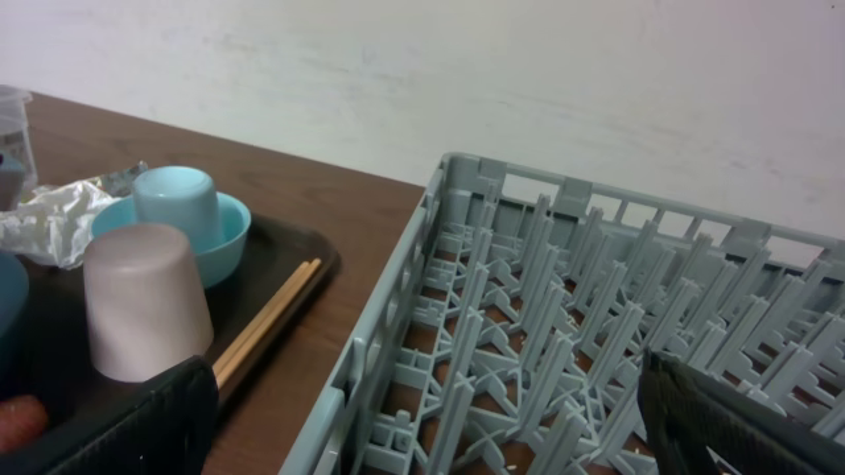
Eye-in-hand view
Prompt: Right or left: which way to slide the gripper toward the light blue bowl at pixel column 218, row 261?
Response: left

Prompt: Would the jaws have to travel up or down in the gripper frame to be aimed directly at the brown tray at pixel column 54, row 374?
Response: down

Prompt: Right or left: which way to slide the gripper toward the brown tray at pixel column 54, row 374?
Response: left

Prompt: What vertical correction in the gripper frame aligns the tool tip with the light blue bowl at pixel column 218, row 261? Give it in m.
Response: down: 0.088

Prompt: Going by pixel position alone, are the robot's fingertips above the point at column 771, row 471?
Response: yes

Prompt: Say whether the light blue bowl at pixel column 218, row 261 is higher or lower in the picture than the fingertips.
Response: higher

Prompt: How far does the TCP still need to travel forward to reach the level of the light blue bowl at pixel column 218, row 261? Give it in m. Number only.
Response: 0.227

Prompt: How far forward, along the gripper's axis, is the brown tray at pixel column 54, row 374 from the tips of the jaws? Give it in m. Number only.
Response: 0.133

